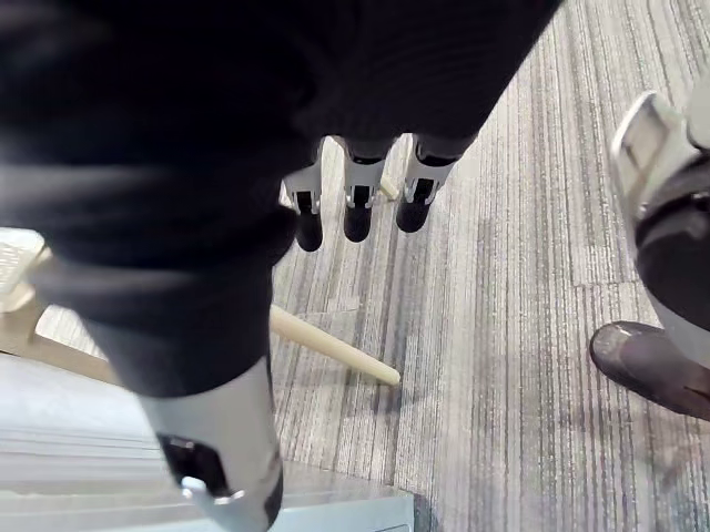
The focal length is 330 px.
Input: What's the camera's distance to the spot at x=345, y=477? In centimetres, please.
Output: Roughly 46.4 centimetres.
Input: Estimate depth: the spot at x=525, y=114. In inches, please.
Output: The depth is 22.4 inches.
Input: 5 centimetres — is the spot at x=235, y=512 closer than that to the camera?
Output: No
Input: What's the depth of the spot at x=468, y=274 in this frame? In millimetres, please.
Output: 509 millimetres, roughly.
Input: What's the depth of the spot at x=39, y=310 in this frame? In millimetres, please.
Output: 230 millimetres or so.
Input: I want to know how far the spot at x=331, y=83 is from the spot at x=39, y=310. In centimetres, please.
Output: They're about 28.1 centimetres apart.
